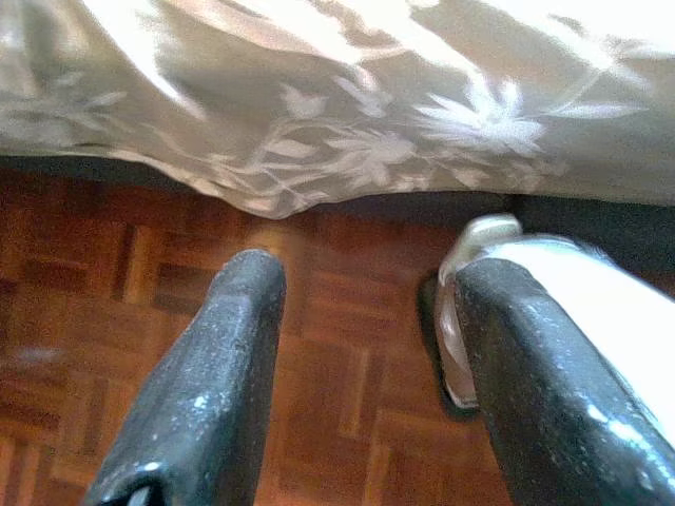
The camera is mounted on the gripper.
When the parquet floor at x=128, y=317 and the surface at x=406, y=43 are compared by distance to the camera, the closer is the surface at x=406, y=43.
The distance of the parquet floor at x=128, y=317 from the surface at x=627, y=74 is about 0.75 m.
Seen from the camera, the surface at x=249, y=113 lies at a depth of 0.27 m.
Of the surface at x=193, y=333 and the surface at x=627, y=74, the more remote from the camera is the surface at x=627, y=74.
